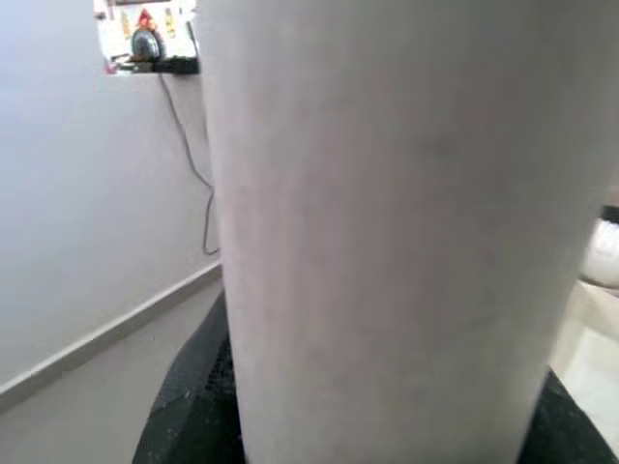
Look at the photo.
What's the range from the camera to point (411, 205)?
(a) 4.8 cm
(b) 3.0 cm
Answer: (a)
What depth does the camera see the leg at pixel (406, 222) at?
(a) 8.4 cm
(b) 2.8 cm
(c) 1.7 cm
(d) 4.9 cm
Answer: (d)
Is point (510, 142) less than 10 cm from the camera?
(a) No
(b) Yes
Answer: (b)
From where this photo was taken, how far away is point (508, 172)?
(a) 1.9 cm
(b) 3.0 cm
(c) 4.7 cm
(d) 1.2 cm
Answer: (c)
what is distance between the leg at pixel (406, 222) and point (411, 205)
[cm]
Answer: 0.2 cm
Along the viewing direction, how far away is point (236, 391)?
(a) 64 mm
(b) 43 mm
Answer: (a)
